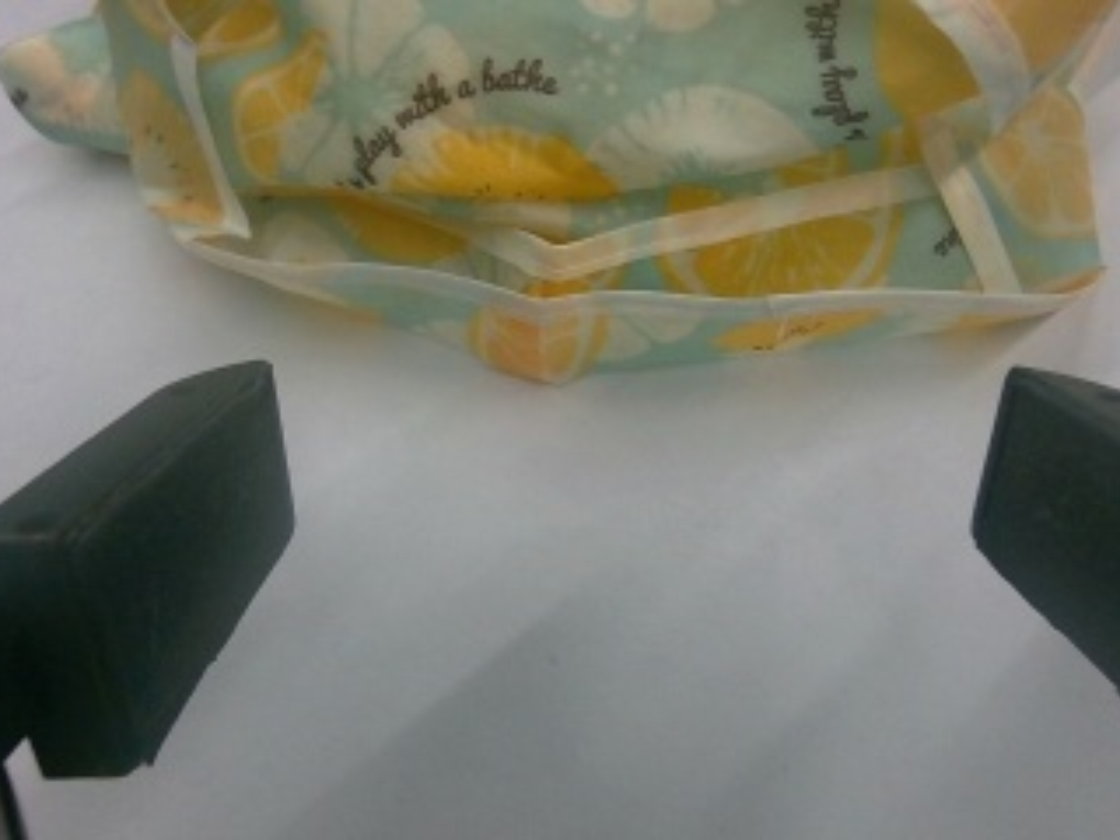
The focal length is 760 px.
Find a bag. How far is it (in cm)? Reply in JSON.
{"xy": [593, 183], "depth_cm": 13.5}
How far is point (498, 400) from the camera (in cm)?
15.2
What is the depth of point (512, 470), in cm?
14.2
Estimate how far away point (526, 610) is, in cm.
12.7
